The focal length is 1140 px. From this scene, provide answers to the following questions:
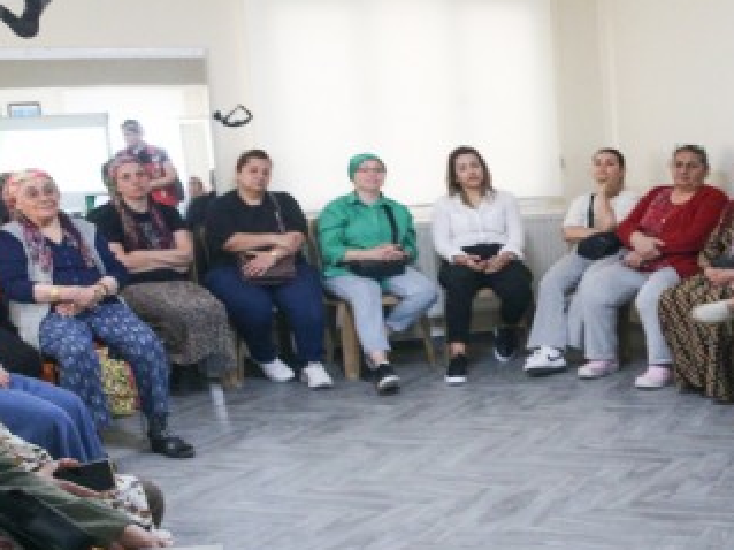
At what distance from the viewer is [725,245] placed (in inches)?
211

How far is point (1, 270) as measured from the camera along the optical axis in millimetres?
4920

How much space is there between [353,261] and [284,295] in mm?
423

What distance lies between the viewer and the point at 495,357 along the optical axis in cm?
636

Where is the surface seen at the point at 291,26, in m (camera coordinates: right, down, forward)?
(-0.42, -1.42, 6.77)

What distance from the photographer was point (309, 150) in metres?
6.81

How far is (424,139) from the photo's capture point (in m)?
6.99

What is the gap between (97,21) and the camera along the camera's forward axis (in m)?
6.57

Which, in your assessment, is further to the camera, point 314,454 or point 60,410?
point 314,454

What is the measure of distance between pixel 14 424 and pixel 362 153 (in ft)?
11.9

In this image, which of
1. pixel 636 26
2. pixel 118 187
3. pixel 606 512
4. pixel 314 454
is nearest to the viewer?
pixel 606 512

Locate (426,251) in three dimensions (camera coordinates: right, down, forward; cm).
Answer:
(36, -14, 682)

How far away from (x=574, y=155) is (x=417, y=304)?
1.79 m

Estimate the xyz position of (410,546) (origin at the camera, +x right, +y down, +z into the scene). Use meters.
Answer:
(0.13, 0.81, 3.37)

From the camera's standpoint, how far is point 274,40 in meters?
6.74

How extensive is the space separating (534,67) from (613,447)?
3.49 m

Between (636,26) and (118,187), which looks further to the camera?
(636,26)

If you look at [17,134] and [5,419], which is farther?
[17,134]

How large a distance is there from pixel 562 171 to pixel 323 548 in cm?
436

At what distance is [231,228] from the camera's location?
621cm

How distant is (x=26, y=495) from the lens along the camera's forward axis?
193cm

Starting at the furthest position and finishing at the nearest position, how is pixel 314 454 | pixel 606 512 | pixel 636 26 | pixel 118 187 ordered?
pixel 636 26 → pixel 118 187 → pixel 314 454 → pixel 606 512

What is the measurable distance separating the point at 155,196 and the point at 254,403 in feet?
4.45
